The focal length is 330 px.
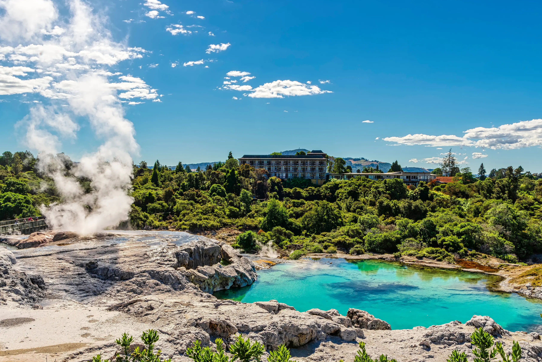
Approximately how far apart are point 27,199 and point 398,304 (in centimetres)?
4317

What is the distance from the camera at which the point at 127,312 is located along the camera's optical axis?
51.2 ft

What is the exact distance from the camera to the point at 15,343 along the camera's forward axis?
1153cm

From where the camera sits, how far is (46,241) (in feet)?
82.1

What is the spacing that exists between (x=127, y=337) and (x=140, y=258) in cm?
1044

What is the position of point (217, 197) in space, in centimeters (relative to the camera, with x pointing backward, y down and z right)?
(-5876, 290, -942)

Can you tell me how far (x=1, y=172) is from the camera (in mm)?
58136

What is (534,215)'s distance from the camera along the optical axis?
48.1 meters

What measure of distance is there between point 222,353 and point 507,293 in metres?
29.5

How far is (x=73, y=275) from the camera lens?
19259mm

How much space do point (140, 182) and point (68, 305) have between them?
2109 inches

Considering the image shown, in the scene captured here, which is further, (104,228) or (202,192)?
(202,192)

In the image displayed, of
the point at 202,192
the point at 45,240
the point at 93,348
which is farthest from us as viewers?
the point at 202,192

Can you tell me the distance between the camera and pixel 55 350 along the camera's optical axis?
10867mm

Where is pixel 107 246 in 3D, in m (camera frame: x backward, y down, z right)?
(-23.71, 4.69, -11.61)

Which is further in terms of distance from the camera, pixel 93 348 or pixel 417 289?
pixel 417 289

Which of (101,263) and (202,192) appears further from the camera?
(202,192)

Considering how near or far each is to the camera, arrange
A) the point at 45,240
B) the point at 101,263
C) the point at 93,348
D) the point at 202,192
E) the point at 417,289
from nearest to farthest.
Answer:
the point at 93,348 < the point at 101,263 < the point at 45,240 < the point at 417,289 < the point at 202,192

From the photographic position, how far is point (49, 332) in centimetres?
1269

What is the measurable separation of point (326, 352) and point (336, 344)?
0.93m

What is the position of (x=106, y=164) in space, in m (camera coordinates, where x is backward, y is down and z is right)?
(-36.96, -1.77, -18.27)

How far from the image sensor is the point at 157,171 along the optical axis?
67.5m

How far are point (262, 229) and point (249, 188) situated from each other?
60.2ft
